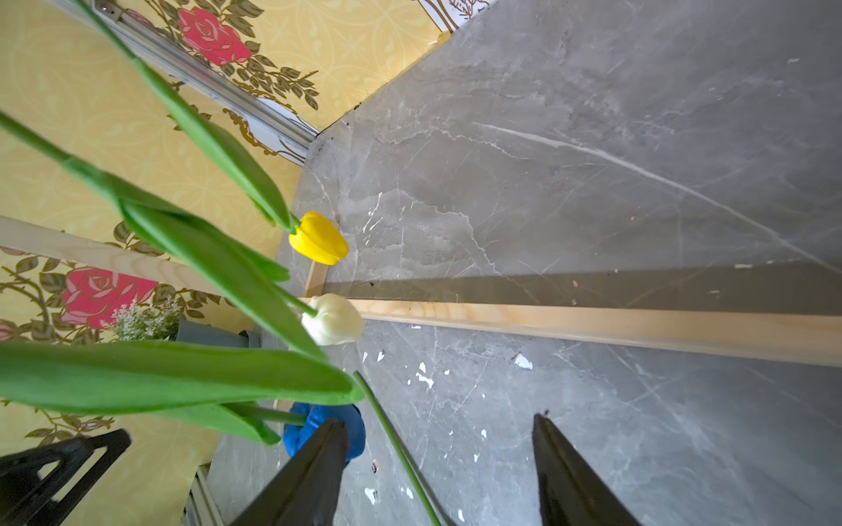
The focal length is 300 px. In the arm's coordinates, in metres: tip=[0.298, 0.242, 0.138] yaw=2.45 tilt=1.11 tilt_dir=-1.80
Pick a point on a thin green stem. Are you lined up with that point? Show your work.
Thin green stem: at (408, 468)
Spot straight below the gripper: (577, 430)
Error right in the image: about -0.148 m
Error up in the image: about -0.029 m
Image right, in the arm's axes = (cos(yaw), sin(yaw)) = (cos(2.45), sin(2.45)) = (-0.770, 0.638)
Image up, in the arm's axes = (-sin(yaw), cos(yaw)) = (-0.638, -0.770)
Move = error right * image right + error up * image up = -0.148 * (-0.770, 0.638) + (-0.029) * (-0.638, -0.770) = (0.132, -0.072) m
Target = tip + move = (0.298, 0.242) + (0.132, -0.072) = (0.430, 0.170) m
Distance to move = sqrt(0.132^2 + (-0.072)^2) = 0.150 m
Lined up (within 0.02 m)? 0.150 >= 0.02, so no
